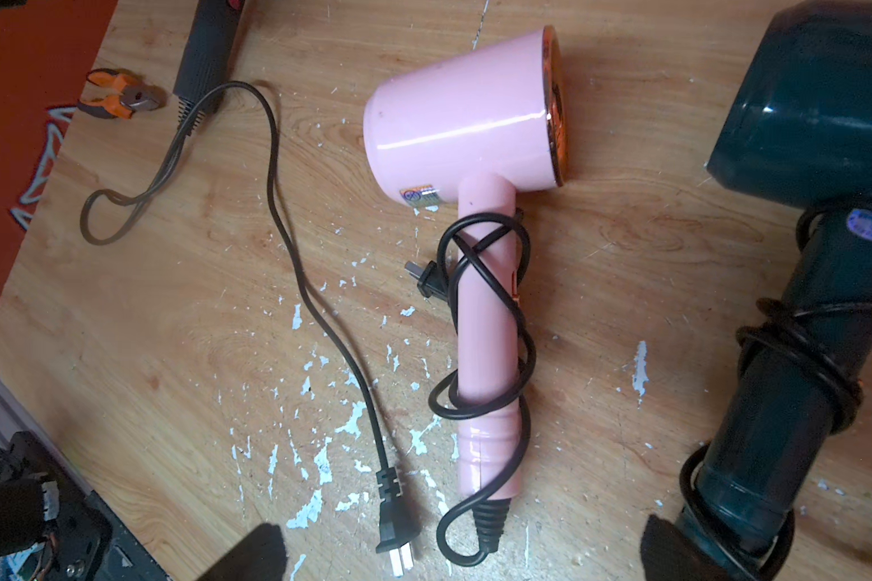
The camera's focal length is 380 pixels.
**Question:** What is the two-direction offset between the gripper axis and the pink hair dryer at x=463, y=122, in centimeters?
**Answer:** The gripper should go 0.3 cm to the left and 9.0 cm up.

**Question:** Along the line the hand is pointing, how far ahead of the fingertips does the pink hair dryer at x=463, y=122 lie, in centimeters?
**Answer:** The pink hair dryer at x=463, y=122 is 16.1 cm ahead.

